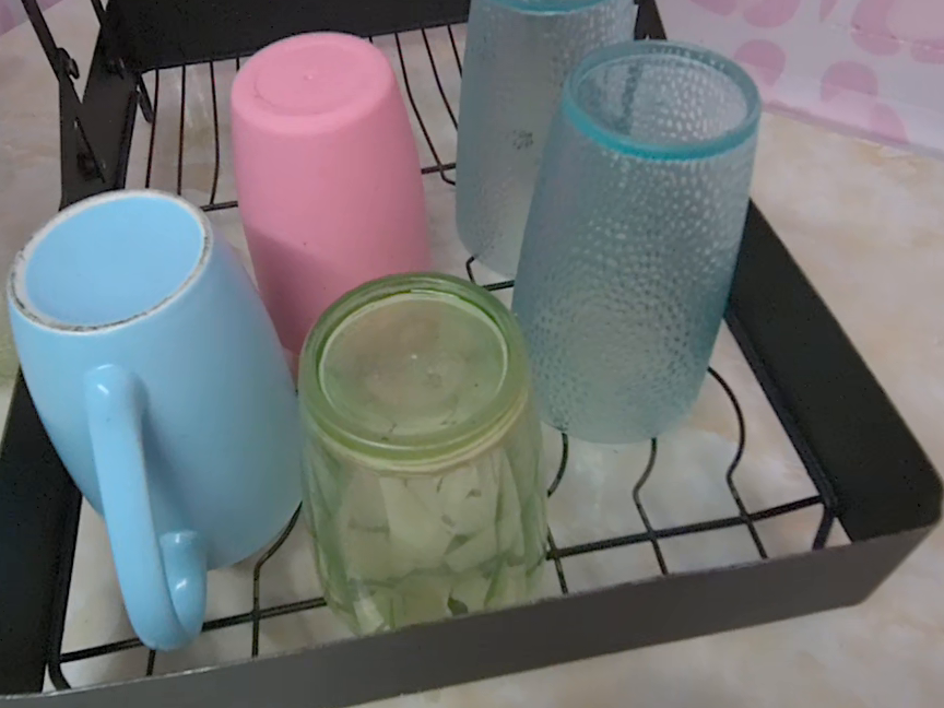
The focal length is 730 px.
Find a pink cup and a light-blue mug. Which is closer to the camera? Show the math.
Pink cup: at (325, 144), depth ≈ 24.7 cm
Light-blue mug: at (157, 376), depth ≈ 20.1 cm
Compare the depths: 20.1 < 24.7
Answer: light-blue mug
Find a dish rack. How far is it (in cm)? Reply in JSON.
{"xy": [740, 522], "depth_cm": 26.5}
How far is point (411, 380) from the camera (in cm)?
19.4
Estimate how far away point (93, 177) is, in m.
0.353
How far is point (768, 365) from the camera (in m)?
0.295
